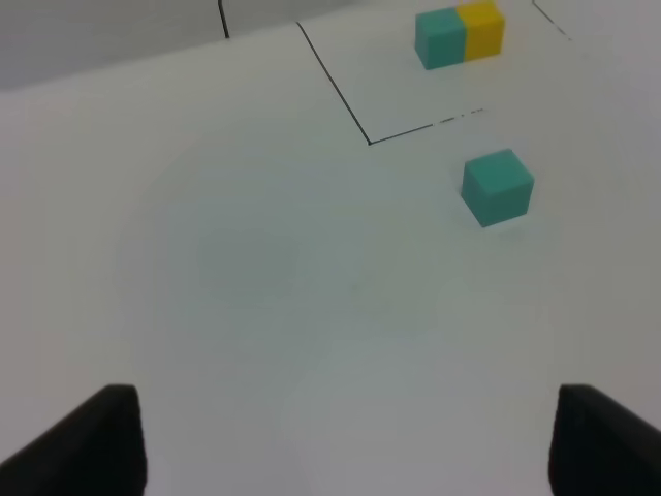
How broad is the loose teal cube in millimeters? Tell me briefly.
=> About 58mm across.
